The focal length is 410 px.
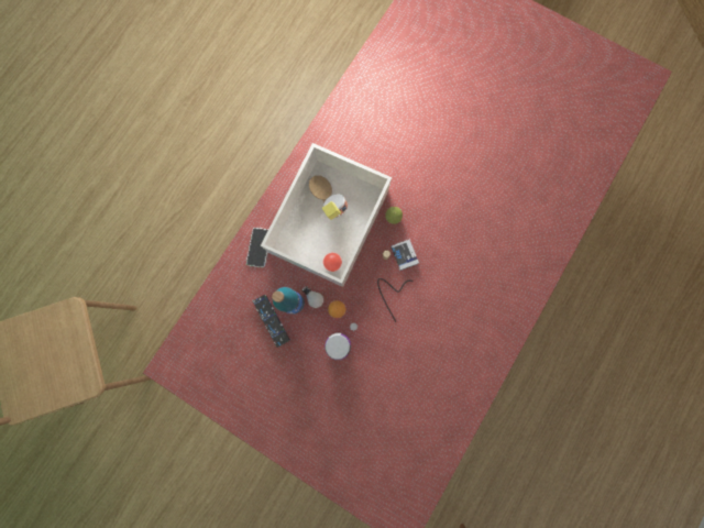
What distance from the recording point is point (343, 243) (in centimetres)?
150.0

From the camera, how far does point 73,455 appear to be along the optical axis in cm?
211.2

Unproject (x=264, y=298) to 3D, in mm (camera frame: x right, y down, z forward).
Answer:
(-304, 120, 1437)

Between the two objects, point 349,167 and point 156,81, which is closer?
point 349,167

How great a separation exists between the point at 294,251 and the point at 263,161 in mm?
1052

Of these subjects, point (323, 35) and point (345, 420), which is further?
point (323, 35)

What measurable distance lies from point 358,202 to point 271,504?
158.0cm

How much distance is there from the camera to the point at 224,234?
7.502 feet

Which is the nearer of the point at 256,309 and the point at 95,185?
the point at 256,309

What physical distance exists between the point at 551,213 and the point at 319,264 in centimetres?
86.6

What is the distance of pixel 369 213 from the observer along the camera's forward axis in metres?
1.52

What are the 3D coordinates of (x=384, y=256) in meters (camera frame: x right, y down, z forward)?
(0.114, -0.025, 1.453)

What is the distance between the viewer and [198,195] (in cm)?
232.5

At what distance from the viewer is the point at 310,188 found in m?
1.47

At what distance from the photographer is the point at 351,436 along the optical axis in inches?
55.00

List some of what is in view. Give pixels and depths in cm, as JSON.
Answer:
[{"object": "jar", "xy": [338, 347], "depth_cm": 133.6}, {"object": "phone", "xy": [254, 249], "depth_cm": 149.7}, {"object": "coaster", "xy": [320, 187], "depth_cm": 149.2}, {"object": "box", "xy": [271, 320], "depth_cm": 142.4}]

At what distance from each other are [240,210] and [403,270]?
119.5 centimetres

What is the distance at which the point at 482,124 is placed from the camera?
1.57 m
